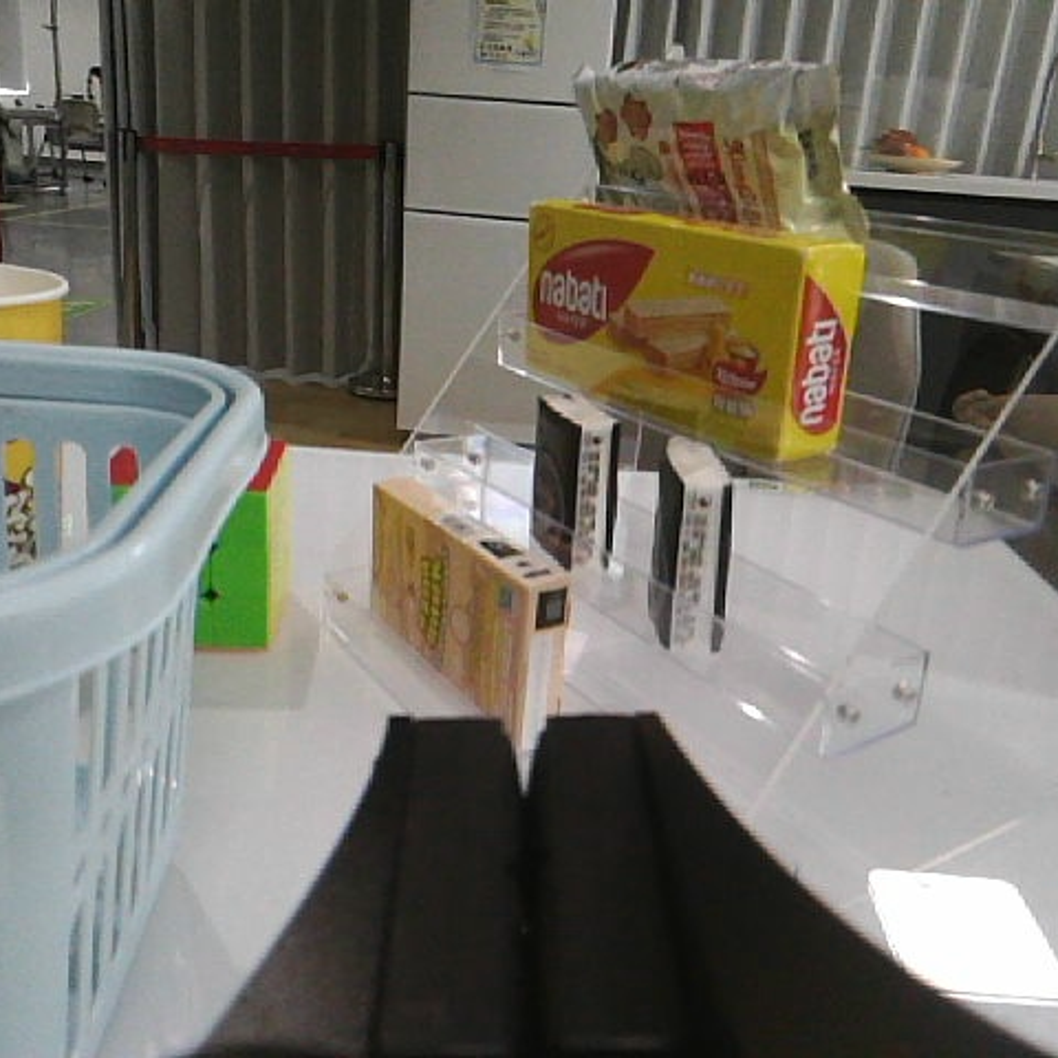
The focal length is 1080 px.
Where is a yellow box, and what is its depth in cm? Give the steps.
Position in the image: (710, 329)
Endpoints: (671, 425), (700, 222)
Span in pixels = √((700 − 671)² + (425 − 222)²) = 205 px
Real span ≈ 9.4 cm
Depth = focal length × real span ÷ span in pixels = 1080 × 9.4 ÷ 205 = 49.5 cm
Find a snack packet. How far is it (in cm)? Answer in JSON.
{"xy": [728, 142], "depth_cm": 50.1}
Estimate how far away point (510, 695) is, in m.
0.494
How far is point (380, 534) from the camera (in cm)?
58.6
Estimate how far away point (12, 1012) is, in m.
0.264
